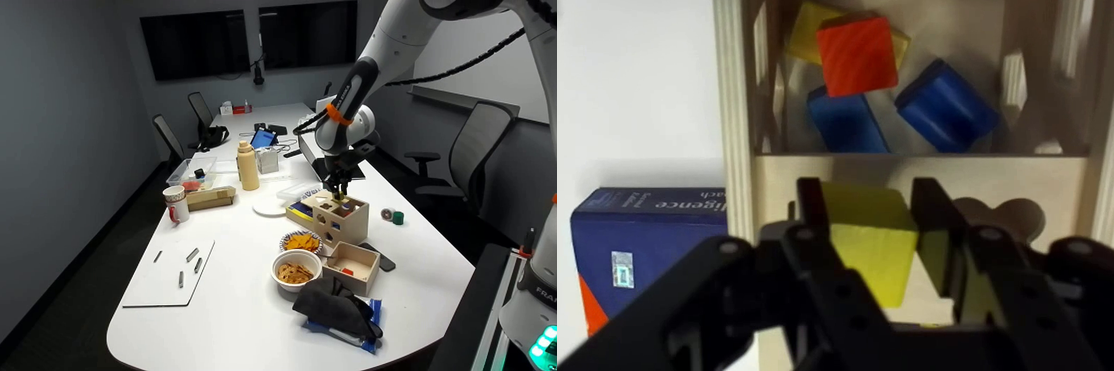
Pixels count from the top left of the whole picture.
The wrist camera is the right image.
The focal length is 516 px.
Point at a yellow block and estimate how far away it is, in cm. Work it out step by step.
Pixel: (871, 250)
Edge pixels: (865, 185), (886, 309)
Apparent size = sqrt((886 - 865)^2 + (309 - 185)^2) = 126 px
Physical size: about 4.0 cm
Depth = focal length * physical size / apparent size = 516 * 4.0 / 126 = 16.4 cm
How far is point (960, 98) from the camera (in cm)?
26.7
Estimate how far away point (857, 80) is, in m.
0.218
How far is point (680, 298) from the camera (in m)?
0.101
